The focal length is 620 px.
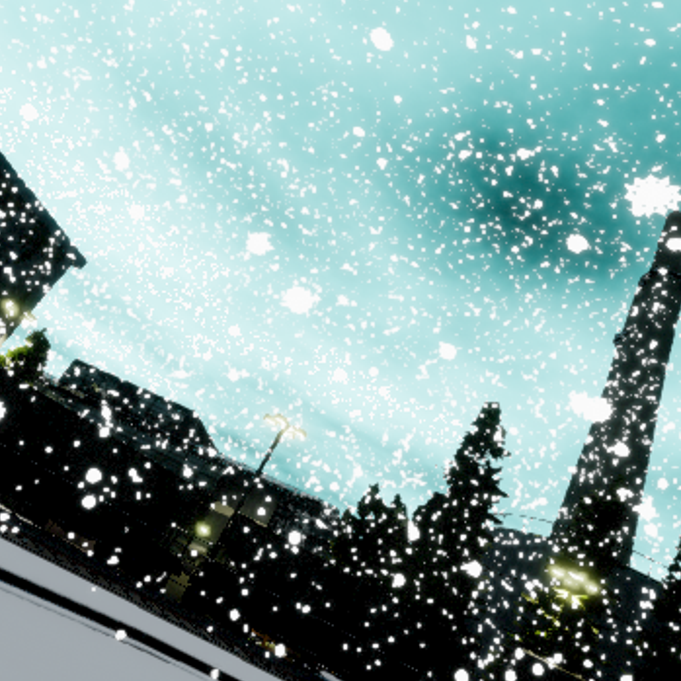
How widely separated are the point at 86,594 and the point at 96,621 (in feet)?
6.67

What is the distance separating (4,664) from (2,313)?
130ft

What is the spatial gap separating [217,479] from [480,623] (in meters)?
19.3

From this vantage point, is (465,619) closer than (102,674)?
No

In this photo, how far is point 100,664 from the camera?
942 cm

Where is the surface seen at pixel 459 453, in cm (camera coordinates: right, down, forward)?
(814, 750, 4188)

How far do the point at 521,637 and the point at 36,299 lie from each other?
36736 millimetres

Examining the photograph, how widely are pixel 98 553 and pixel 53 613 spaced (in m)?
16.8

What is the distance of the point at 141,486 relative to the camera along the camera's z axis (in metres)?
25.9

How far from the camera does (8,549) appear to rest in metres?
15.1

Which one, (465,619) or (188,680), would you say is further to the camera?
(465,619)

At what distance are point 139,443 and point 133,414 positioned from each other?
496cm

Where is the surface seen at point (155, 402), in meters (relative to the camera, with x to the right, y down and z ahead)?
(-12.76, 4.24, 44.82)

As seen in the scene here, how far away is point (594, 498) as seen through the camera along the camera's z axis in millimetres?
34859

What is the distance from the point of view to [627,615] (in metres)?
37.3

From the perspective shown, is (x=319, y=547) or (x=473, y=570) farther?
(x=319, y=547)

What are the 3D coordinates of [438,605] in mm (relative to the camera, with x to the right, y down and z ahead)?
(5811, 15288, 36772)

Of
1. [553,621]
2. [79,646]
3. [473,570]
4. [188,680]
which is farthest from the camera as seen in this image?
[553,621]

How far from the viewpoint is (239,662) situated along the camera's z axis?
59.3 ft

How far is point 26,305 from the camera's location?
1677 inches

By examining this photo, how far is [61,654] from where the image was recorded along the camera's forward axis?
28.6ft

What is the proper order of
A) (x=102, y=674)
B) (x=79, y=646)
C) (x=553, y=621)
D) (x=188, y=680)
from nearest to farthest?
(x=102, y=674) → (x=79, y=646) → (x=188, y=680) → (x=553, y=621)

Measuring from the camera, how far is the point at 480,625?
37186 millimetres
